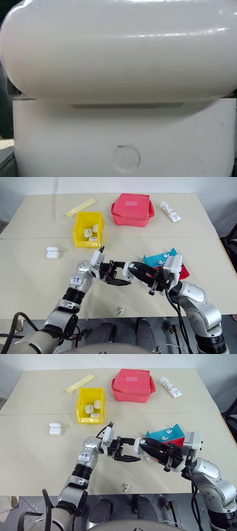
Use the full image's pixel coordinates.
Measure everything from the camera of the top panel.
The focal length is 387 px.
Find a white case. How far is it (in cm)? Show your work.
Position in the image: (124, 156)
Endpoints: (14, 109), (235, 109)
Apparent size = 235 - 14 = 221 px
Actual size ≈ 4.8 cm
Depth = focal length × actual size / apparent size = 387 × 4.8 / 221 = 8.4 cm
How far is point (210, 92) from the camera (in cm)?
7.5
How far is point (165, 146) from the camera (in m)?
0.082
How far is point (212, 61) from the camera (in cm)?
7.1
